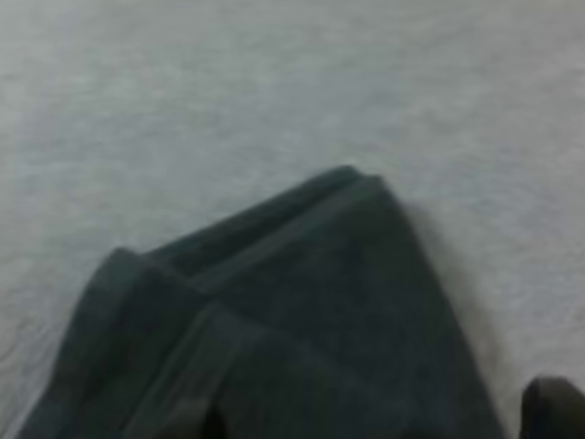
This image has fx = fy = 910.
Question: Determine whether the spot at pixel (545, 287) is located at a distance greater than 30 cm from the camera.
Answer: yes

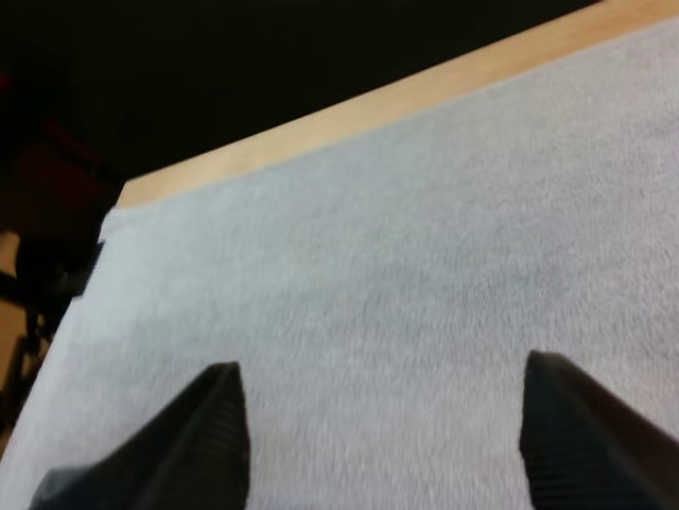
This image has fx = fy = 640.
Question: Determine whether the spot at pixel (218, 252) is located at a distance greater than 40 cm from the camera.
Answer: yes

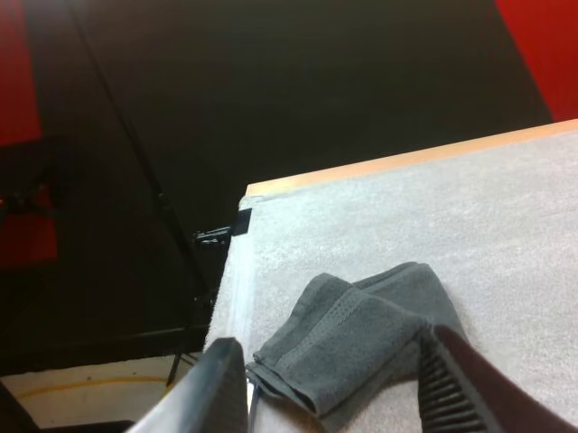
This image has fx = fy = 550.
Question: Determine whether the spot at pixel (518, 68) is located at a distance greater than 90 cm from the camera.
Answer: yes

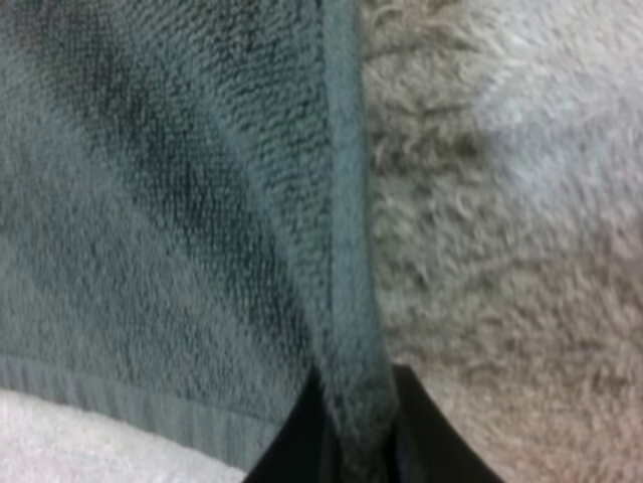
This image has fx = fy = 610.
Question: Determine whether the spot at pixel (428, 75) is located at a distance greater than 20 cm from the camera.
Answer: no

